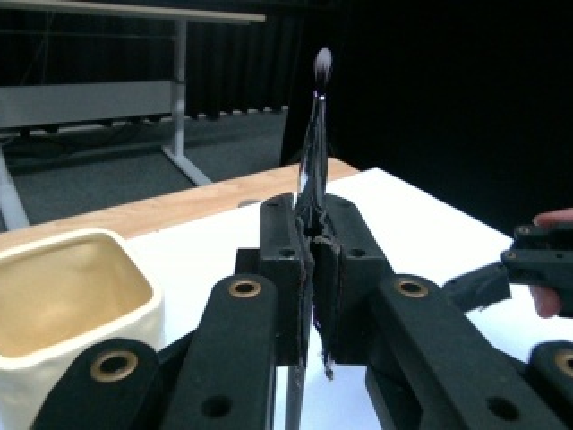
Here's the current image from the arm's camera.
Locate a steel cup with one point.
I can't spot any steel cup.
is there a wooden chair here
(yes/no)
no
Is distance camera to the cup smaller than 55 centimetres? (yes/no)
yes
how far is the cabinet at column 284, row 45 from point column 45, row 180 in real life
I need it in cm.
This image doesn't seem to have a cabinet in it.
